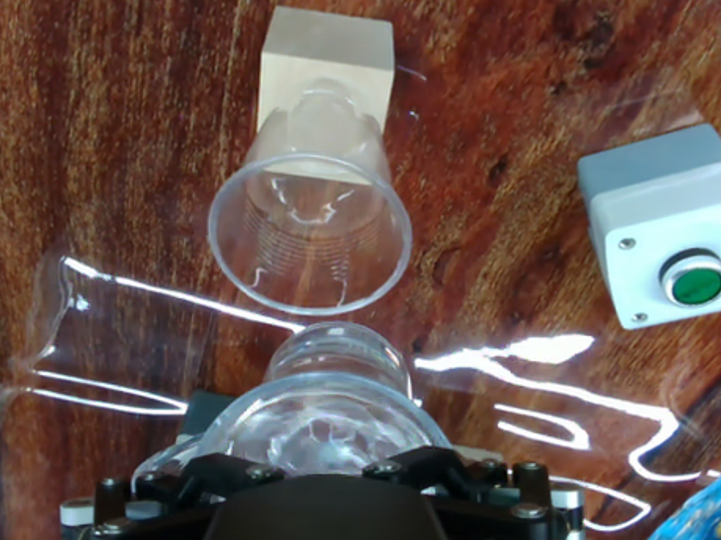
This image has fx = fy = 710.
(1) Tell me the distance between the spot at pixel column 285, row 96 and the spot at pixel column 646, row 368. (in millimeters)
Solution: about 341 millimeters
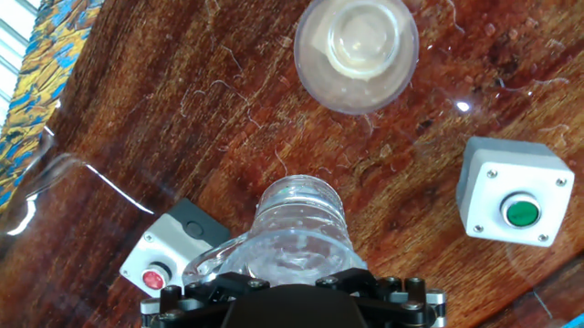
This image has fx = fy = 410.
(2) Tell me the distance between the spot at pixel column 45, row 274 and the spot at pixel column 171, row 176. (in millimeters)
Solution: about 286 millimeters
